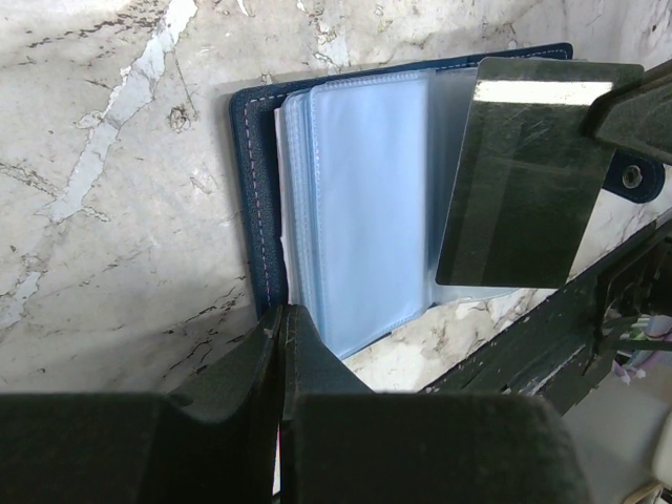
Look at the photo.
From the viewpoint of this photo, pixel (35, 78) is 94 millimeters away.
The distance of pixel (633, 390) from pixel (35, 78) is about 580 millimeters.
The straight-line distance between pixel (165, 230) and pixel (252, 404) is 68 millimeters.
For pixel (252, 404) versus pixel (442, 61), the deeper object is pixel (442, 61).
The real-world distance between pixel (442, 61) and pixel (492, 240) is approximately 70 millimeters.
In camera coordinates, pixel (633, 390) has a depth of 494 millimeters.
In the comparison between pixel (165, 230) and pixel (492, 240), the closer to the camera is pixel (165, 230).
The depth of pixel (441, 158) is 176 millimeters.
